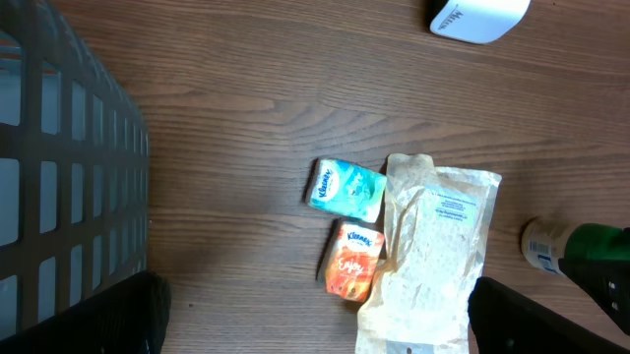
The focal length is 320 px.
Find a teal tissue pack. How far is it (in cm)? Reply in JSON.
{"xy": [346, 188], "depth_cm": 32.8}
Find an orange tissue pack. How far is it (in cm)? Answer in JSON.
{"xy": [348, 265], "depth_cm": 33.2}
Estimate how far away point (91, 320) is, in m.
0.07
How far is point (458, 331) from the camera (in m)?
0.37
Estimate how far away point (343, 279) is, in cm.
33.1
